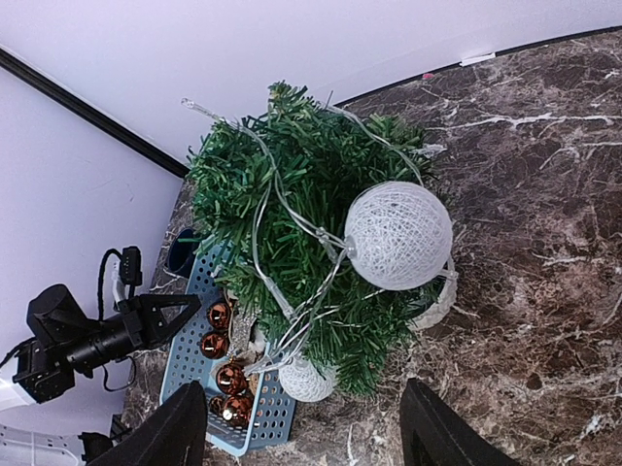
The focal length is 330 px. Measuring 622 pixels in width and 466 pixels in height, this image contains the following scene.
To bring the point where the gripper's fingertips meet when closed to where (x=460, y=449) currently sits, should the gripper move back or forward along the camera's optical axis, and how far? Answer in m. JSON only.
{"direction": "back", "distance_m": 0.036}

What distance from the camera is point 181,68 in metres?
0.600

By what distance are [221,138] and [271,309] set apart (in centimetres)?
10.0

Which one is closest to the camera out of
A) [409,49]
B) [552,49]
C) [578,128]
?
[578,128]

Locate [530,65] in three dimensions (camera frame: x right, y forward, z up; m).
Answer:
(0.336, 0.367, 0.248)

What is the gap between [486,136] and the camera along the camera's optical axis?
381 millimetres

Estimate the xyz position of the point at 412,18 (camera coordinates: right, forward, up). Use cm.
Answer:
(17.3, 42.9, 33.8)

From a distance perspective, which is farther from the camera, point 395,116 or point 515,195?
point 395,116

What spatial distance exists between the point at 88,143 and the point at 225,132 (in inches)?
31.67

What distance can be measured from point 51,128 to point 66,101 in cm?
8.3

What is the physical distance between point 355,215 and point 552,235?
0.906 feet

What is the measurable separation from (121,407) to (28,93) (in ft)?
2.795

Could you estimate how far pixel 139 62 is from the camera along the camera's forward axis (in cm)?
58.6

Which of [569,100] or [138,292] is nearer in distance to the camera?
[569,100]

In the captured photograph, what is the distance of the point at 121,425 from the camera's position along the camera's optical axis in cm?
63.7

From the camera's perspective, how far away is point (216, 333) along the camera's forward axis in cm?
50.3

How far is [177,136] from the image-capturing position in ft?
2.676

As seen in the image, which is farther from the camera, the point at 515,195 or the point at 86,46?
the point at 86,46

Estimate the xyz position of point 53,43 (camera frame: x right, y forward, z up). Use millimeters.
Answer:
(-565, 524, 434)

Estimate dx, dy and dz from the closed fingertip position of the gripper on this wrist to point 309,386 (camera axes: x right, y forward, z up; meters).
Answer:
(0.005, 0.146, -0.067)

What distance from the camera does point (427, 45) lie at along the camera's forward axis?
46.7cm

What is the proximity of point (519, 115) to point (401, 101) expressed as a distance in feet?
0.654

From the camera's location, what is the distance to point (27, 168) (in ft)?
1.975

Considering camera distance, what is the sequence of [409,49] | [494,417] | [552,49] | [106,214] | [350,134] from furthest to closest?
1. [106,214]
2. [409,49]
3. [552,49]
4. [494,417]
5. [350,134]

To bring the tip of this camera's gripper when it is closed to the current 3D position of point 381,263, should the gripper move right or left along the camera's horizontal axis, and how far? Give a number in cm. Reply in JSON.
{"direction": "right", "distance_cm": 3.4}

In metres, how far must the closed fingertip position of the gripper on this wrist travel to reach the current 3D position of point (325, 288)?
0.073

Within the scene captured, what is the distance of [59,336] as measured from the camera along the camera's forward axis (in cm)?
32.5
